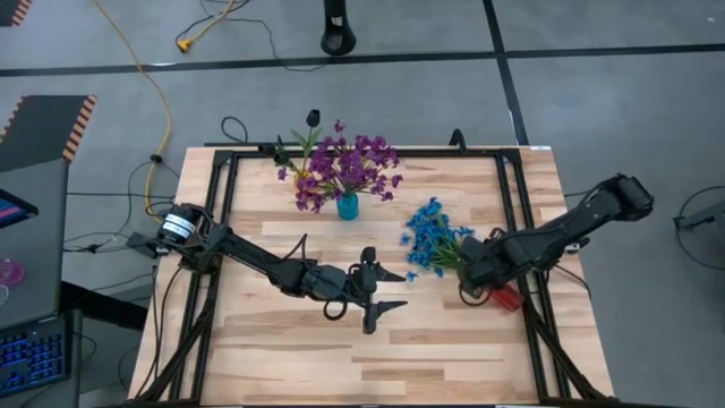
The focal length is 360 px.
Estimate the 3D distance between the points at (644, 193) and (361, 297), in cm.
59.0
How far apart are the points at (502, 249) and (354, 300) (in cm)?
32.5
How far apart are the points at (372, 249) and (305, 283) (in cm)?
16.8
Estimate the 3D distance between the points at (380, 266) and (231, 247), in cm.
31.5
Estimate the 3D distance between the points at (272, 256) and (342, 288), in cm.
16.1
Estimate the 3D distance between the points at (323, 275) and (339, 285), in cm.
3.5
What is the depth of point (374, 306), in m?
0.762
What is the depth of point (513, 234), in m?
0.713
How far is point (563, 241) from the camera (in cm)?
84.6
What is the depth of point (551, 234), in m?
0.694
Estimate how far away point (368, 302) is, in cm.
78.0
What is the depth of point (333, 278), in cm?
69.5
